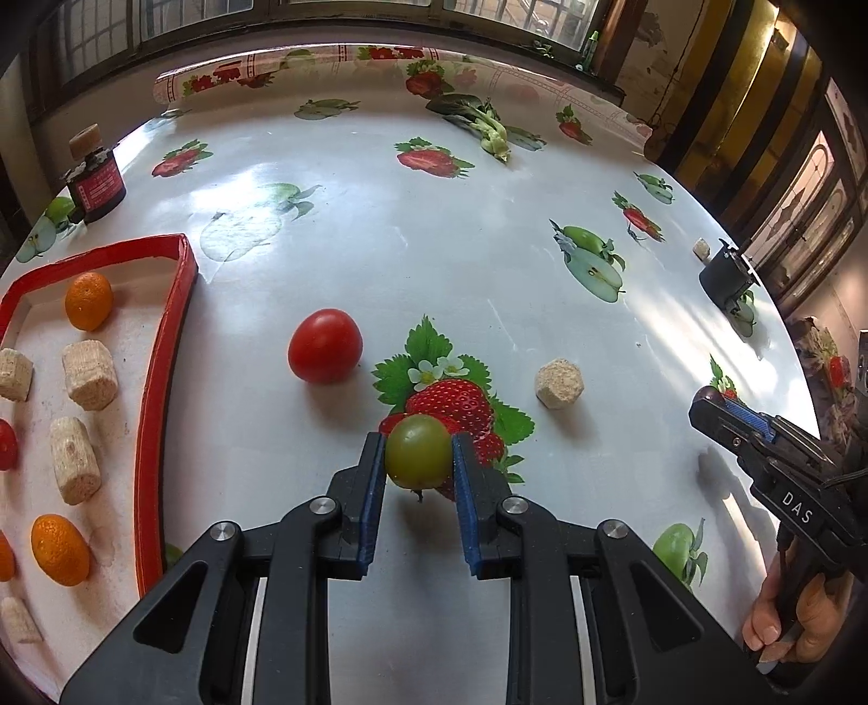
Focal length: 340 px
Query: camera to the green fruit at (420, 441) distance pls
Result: Roughly 11.1 centimetres
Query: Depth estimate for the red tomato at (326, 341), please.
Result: Roughly 13.4 centimetres
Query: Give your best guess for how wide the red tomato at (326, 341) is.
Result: Roughly 3.2 centimetres
